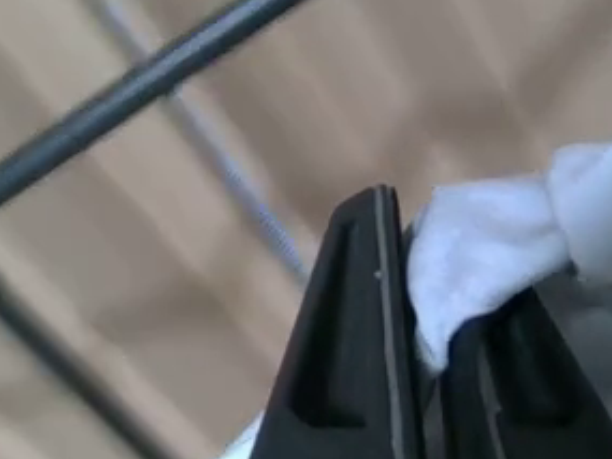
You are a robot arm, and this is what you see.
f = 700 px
Input: how far away is the point at (258,61) from the camera in this shot
A rough figure will do.
Output: 57 centimetres
Input: Give me the range from the camera to the point at (151,37). A rough figure will do.
Output: 56 centimetres
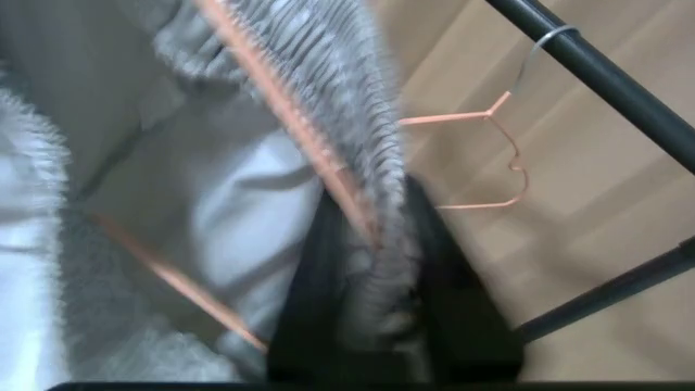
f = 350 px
Input: how far away is the point at (589,299) from the camera in this shot
A rough figure will do.
Output: 32 centimetres
Input: Give me the range from the camera to the point at (637,280). A rough figure will do.
Output: 29 centimetres
